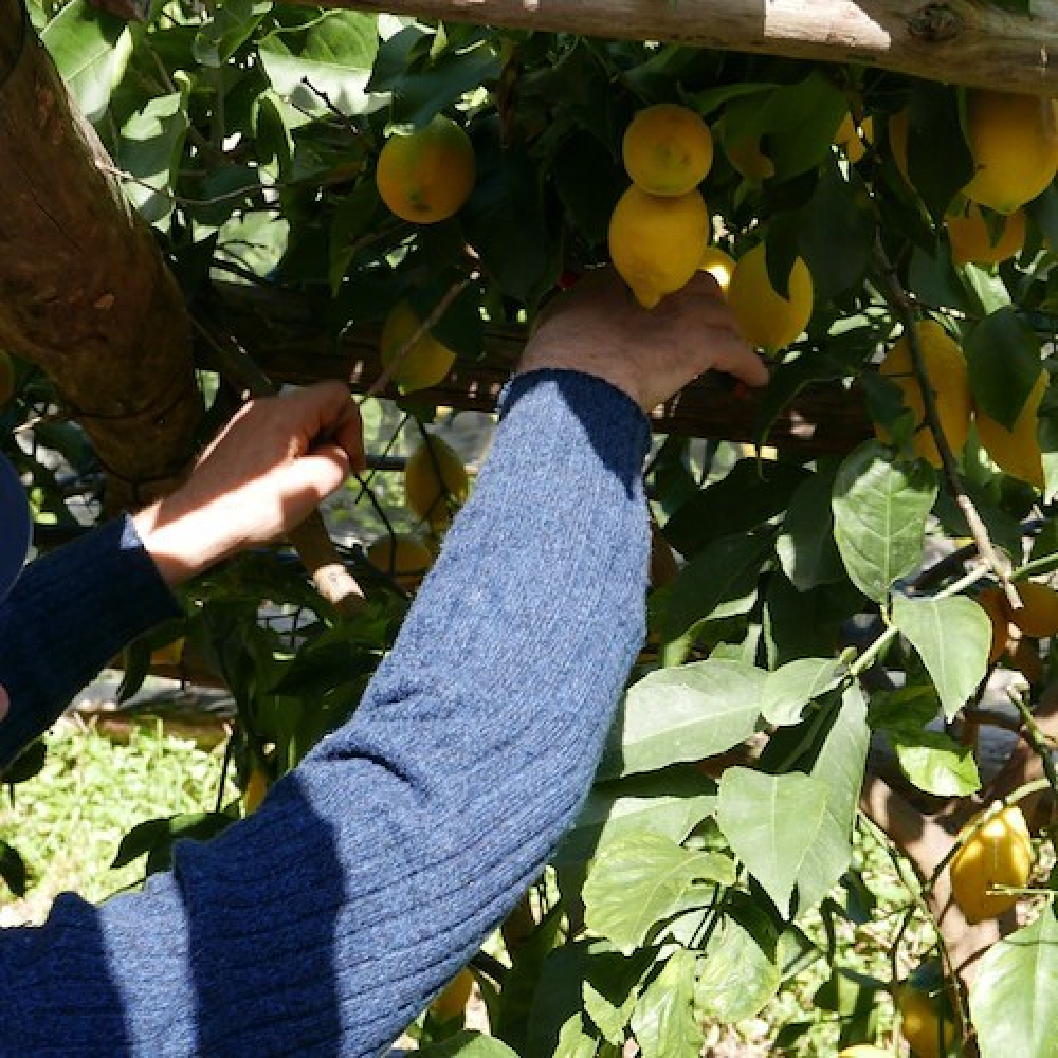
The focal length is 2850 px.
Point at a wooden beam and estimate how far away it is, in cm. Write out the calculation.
Pixel: (479, 379)
Edge pixels: (193, 309), (866, 436)
Size in pixels = √((866 - 193)² + (436 - 309)²) = 685 px
Actual size ≈ 49.0 cm
Depth = focal length × actual size / size in pixels = 2850 × 49.0 / 685 = 203.9 cm
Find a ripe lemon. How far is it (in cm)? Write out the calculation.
Pixel: (942, 388)
Edge pixels: (921, 320), (940, 464)
Size in pixels = √((940 - 921)² + (464 - 320)²) = 145 px
Actual size ≈ 9.0 cm
Depth = focal length × actual size / size in pixels = 2850 × 9.0 / 145 = 176.9 cm
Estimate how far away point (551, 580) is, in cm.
156.7
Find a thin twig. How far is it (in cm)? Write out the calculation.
Pixel: (938, 432)
Edge pixels: (879, 238), (1014, 606)
Size in pixels = √((1014 - 879)² + (606 - 238)²) = 392 px
Actual size ≈ 23.5 cm
Depth = focal length × actual size / size in pixels = 2850 × 23.5 / 392 = 170.9 cm
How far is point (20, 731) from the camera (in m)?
1.906
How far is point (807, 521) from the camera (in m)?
1.698
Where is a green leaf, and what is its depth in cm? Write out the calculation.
Pixel: (838, 798)
Edge pixels: (813, 906), (858, 686)
Size in pixels = √((858 - 813)² + (906 - 686)²) = 225 px
Actual size ≈ 12.4 cm
Depth = focal length × actual size / size in pixels = 2850 × 12.4 / 225 = 157.1 cm
